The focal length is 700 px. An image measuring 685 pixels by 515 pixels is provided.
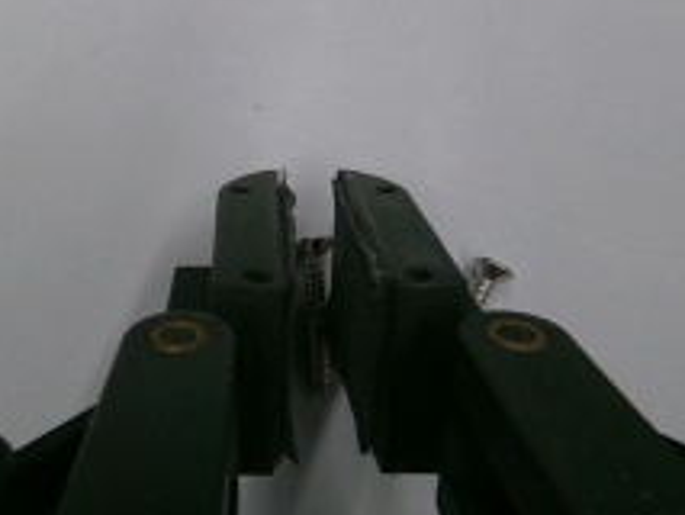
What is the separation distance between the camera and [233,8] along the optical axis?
12.5 cm

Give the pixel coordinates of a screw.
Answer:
(316,313)

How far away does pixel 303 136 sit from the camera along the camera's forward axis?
0.122m

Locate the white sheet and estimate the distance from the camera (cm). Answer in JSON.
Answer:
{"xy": [62, 88], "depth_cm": 11.5}

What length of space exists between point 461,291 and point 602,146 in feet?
0.228

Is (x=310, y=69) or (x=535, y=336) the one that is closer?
(x=535, y=336)

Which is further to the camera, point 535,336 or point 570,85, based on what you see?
point 570,85

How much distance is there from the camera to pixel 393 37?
130mm

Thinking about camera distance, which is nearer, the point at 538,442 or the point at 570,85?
the point at 538,442

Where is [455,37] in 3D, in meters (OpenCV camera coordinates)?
(0.021, -0.042, 0.133)

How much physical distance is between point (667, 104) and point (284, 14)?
2.93 inches

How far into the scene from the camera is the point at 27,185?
11.0 centimetres

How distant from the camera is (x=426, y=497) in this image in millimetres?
111

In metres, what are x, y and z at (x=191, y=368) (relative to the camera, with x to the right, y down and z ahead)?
(-0.014, 0.011, 0.066)

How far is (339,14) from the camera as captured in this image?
129mm

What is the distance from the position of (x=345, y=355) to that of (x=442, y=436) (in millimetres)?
17

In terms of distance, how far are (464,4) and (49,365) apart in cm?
10.0

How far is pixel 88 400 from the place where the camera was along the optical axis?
4.09 inches

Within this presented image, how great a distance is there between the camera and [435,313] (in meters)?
0.079
